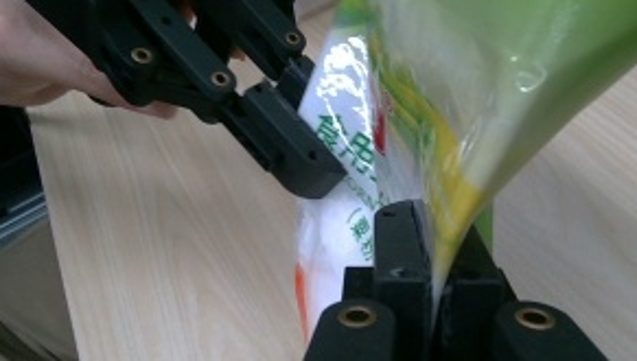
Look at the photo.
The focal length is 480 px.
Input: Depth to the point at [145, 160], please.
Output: Depth: 13.1 in.
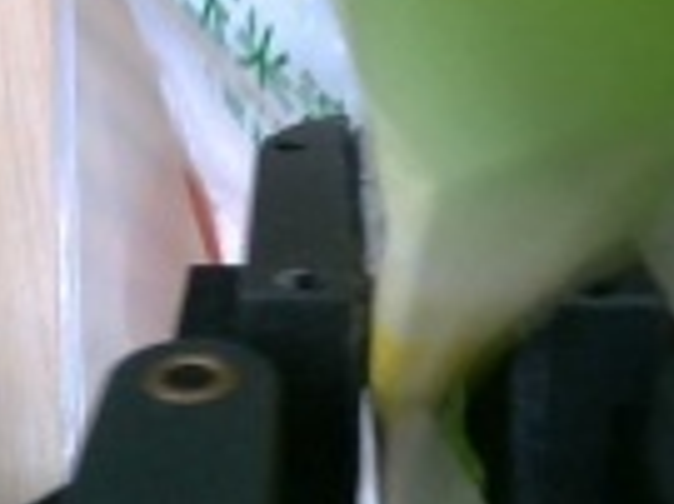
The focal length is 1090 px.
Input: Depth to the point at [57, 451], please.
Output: Depth: 9.8 in.
